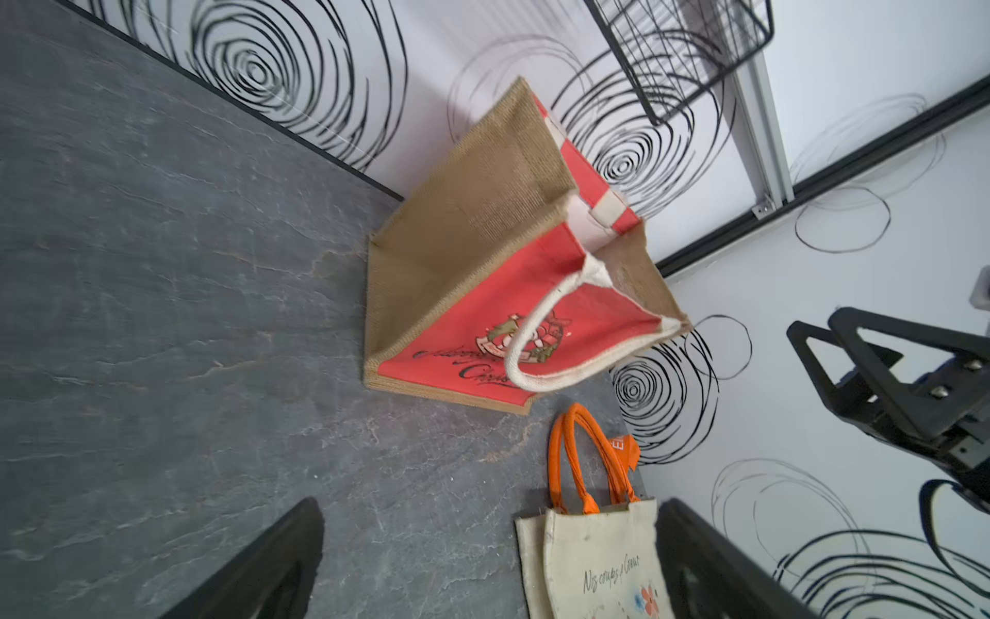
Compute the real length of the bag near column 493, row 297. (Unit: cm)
33.4
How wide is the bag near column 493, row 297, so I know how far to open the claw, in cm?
23.8
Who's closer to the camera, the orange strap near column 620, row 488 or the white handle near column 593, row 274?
white handle
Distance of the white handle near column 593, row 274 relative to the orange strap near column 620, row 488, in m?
0.461
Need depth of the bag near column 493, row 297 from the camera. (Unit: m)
0.284
